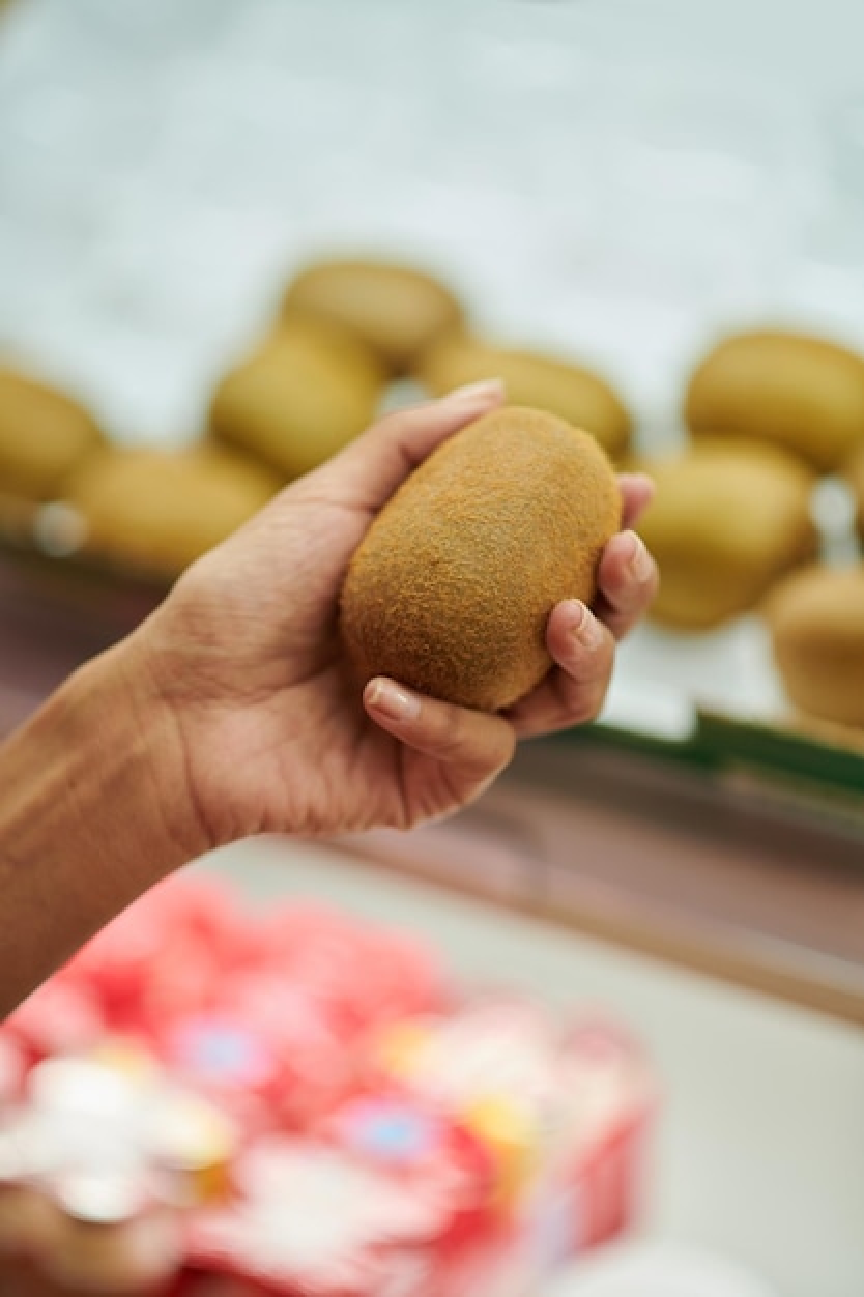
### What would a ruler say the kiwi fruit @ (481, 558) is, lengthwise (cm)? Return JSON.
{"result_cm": 6.5}

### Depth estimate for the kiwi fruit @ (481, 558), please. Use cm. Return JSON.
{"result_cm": 49.2}

